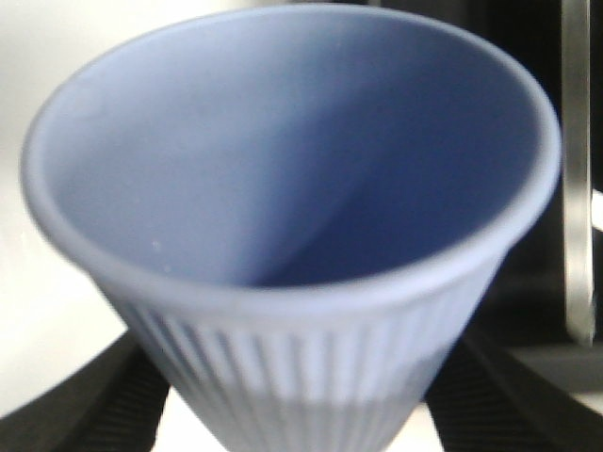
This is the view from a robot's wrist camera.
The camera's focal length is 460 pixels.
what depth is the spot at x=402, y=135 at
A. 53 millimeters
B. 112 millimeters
B.

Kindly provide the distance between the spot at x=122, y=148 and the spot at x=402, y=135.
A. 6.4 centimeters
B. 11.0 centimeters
A.

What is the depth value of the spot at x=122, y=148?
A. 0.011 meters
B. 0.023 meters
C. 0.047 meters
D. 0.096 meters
D.

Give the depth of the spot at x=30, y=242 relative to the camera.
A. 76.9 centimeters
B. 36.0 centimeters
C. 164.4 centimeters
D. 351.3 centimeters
B.

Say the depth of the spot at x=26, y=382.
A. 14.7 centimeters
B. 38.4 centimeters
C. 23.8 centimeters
B.

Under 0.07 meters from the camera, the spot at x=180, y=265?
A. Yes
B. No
B.

